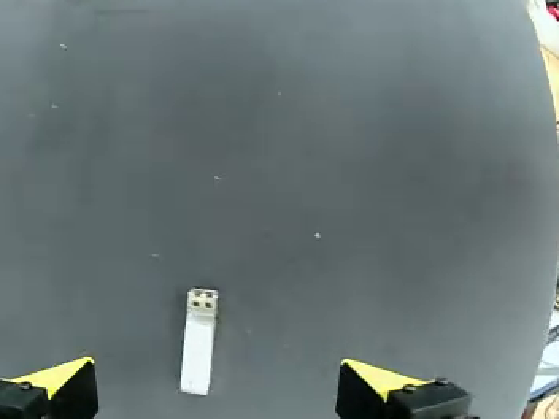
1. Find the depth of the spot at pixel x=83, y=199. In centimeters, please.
Roughly 17.3 centimeters
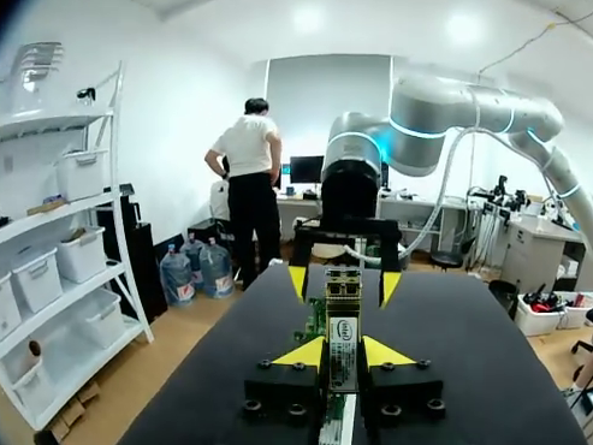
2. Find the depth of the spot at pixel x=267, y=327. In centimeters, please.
Roughly 49.8 centimeters
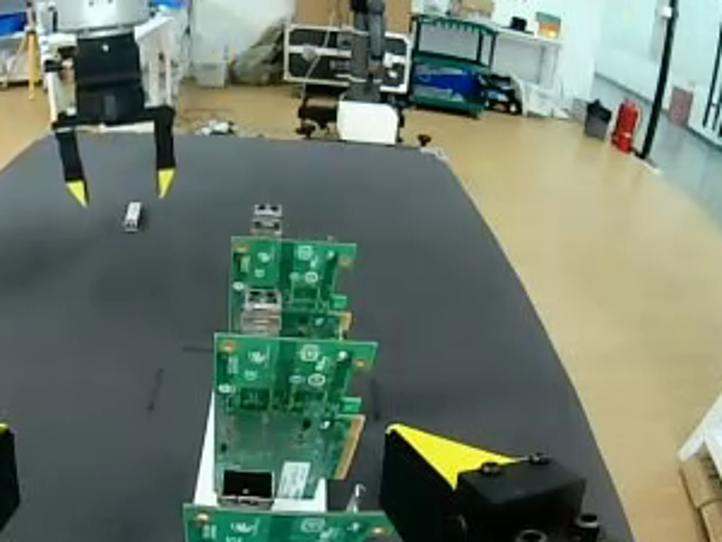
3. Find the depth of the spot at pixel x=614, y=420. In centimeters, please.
Roughly 143.4 centimeters
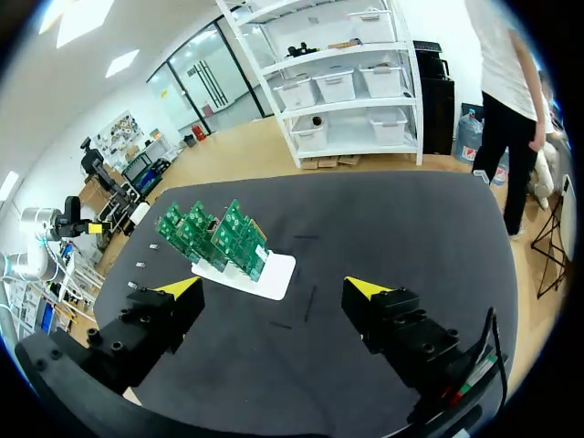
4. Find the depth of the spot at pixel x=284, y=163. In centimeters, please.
Roughly 198.7 centimeters
